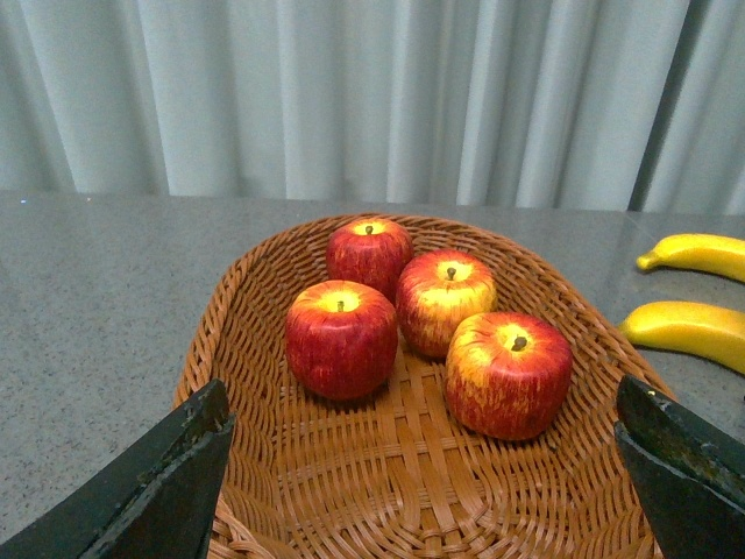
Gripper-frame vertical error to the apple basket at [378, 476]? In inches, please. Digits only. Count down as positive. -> +5.6
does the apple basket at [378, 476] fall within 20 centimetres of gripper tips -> Yes.
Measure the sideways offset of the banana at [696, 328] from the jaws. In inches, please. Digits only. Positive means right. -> +9.4
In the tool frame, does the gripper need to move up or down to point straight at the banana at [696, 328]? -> down
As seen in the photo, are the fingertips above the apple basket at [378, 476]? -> Yes.
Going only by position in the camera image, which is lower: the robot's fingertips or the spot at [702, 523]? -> The spot at [702, 523].
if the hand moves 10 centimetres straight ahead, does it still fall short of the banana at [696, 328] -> Yes.
